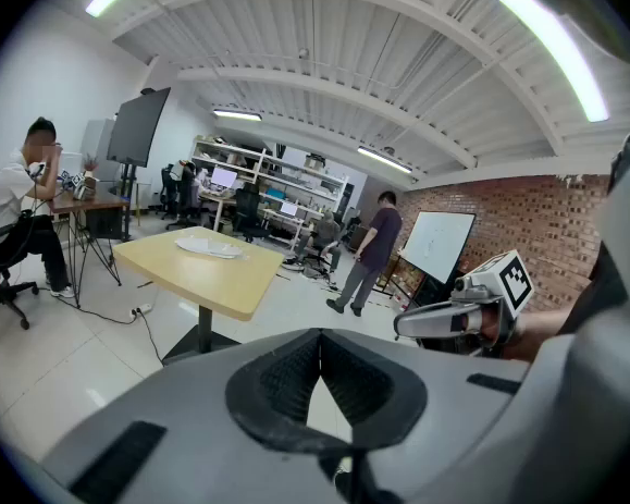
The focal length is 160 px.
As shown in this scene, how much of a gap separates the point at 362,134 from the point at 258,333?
12.720ft

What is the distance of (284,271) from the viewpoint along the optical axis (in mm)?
2597

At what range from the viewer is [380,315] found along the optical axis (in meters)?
2.27

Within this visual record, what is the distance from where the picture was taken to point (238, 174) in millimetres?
3506

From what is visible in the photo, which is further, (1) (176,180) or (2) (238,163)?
(2) (238,163)

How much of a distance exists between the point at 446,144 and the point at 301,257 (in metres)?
3.12

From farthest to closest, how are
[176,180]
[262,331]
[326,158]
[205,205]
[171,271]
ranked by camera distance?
[326,158] > [205,205] > [176,180] > [262,331] > [171,271]

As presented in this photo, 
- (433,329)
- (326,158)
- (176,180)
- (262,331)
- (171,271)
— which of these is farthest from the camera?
(326,158)

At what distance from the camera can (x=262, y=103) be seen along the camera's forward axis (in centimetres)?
273.2

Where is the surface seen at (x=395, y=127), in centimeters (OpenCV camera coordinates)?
(139.8, -217.2, 228.7)

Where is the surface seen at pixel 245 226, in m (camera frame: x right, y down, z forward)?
(-1.111, -0.399, 2.501)

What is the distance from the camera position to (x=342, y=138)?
3296 mm

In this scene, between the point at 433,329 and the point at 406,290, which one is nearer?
the point at 433,329

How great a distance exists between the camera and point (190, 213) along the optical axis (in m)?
2.43

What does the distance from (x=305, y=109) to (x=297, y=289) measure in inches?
132.63

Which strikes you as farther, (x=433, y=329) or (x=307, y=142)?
(x=307, y=142)

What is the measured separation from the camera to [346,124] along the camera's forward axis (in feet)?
9.15

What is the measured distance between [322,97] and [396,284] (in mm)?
3438

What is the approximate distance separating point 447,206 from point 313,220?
2.83 metres

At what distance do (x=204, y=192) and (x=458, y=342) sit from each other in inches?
132.29

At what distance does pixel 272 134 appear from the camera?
139.53 inches

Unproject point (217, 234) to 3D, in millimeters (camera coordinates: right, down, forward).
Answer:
(-606, -107, 933)

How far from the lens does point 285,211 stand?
132.25 inches
